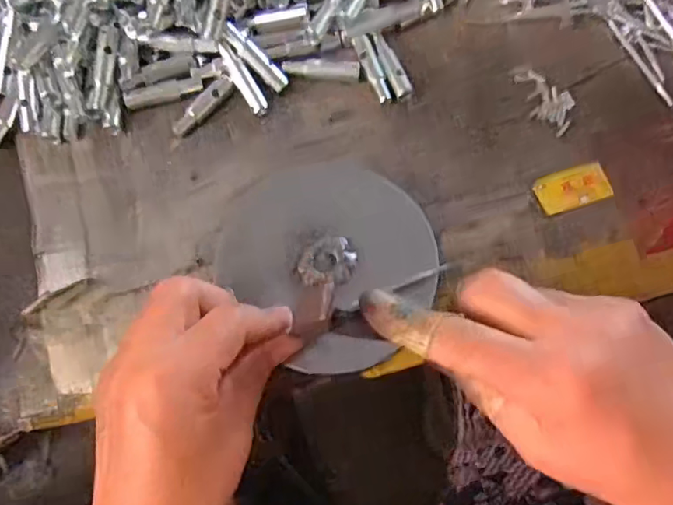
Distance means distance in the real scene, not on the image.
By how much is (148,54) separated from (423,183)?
202 millimetres

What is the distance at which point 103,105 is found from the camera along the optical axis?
0.360 m

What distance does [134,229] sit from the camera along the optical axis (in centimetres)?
33.8

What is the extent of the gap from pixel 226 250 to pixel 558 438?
20.4 centimetres

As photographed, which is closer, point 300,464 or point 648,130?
point 648,130

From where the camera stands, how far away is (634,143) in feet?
1.191

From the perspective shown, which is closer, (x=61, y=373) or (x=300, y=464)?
(x=61, y=373)

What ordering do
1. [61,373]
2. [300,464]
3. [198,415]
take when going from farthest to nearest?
1. [300,464]
2. [61,373]
3. [198,415]

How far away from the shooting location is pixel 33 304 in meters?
0.316

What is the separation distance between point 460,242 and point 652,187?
0.128 m

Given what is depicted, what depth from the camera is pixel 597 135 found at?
1.193 ft

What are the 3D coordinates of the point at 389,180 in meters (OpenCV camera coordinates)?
(0.032, -0.042, 0.341)

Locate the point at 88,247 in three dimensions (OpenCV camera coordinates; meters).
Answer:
(-0.150, -0.002, 0.334)

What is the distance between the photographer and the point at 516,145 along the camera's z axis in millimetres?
359

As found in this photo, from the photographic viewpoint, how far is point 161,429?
225 mm

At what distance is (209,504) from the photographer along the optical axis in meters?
0.238

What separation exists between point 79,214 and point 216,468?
190 mm

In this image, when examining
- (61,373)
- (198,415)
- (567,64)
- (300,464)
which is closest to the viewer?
(198,415)

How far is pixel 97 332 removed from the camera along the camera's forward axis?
31.4 centimetres

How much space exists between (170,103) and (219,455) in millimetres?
237

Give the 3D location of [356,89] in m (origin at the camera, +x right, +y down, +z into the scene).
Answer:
(0.013, -0.104, 0.372)

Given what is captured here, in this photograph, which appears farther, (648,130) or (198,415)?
(648,130)

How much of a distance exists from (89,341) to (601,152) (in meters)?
0.337
